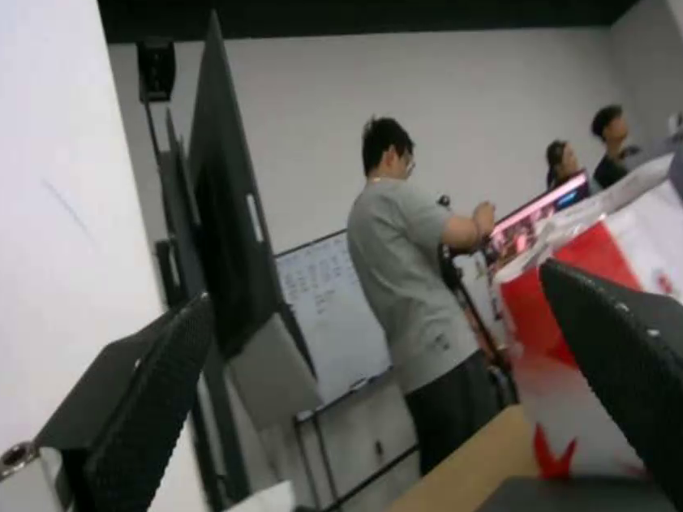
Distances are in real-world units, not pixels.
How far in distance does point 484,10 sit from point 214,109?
15.141 ft

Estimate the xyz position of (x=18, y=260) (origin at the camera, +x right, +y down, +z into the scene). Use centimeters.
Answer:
(-58.5, 0.6, 71.1)

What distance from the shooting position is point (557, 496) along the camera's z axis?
2.200 ft

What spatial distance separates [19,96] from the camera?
2.485 ft

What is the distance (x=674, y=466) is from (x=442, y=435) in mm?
1431

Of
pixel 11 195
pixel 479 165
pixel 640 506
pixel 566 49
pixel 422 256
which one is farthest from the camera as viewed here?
pixel 566 49

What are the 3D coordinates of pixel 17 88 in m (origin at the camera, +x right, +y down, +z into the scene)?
(-0.627, -0.243, 0.758)

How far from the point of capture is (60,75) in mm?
795

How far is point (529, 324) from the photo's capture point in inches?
22.72

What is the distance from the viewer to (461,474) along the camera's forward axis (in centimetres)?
89.6

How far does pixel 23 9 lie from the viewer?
79.0 centimetres

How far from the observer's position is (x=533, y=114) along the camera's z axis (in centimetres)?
459.3

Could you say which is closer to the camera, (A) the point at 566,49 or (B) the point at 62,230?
(B) the point at 62,230

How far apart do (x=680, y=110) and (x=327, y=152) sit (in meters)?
4.678

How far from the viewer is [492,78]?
4442 mm

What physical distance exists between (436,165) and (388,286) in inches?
102.72

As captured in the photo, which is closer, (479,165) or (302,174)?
(302,174)

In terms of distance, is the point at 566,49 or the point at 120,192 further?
the point at 566,49

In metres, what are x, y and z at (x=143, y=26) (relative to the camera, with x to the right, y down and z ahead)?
(-1.457, -1.274, 2.892)

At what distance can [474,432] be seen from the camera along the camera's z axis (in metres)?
1.378

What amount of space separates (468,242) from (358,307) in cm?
159.3

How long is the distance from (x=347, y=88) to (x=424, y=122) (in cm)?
83.1

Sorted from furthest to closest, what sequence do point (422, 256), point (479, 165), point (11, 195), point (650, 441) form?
1. point (479, 165)
2. point (422, 256)
3. point (11, 195)
4. point (650, 441)
